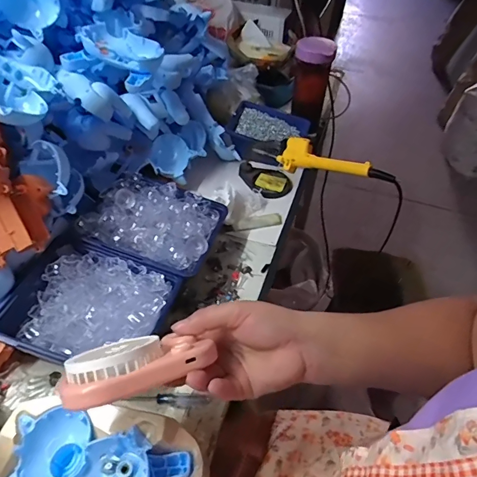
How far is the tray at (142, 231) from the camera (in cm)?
52.7
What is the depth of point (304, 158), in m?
0.553
